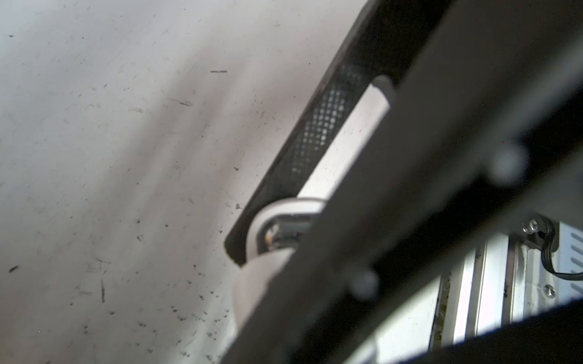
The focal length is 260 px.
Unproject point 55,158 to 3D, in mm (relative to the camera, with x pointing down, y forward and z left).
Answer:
(-14, 164, 145)

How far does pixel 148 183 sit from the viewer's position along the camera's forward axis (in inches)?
6.75

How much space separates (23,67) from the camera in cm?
17.4

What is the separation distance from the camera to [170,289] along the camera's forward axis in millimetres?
159

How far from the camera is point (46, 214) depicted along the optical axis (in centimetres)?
15.6

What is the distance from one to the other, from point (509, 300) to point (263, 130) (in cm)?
23.3

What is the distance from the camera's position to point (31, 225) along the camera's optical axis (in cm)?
15.4

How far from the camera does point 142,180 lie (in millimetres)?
171

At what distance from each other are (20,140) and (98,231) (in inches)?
2.85

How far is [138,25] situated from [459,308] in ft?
1.038

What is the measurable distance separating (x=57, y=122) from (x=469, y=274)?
31.1 centimetres

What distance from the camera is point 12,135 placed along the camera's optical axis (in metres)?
0.163

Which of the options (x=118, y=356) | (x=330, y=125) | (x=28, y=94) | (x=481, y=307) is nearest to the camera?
(x=330, y=125)

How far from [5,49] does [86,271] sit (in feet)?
0.490

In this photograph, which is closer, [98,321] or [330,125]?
[330,125]

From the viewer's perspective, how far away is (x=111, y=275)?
15.5 centimetres

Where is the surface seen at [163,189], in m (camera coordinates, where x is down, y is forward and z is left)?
(0.004, 0.172, 0.084)

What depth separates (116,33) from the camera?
0.631 ft

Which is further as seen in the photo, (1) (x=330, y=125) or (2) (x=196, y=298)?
(2) (x=196, y=298)

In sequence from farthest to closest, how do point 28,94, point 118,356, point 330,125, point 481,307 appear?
point 481,307
point 28,94
point 118,356
point 330,125

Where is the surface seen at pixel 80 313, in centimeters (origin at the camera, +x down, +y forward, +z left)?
(6.7, 14.8, 11.5)

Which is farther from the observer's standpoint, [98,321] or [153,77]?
[153,77]

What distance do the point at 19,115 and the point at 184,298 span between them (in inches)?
5.87
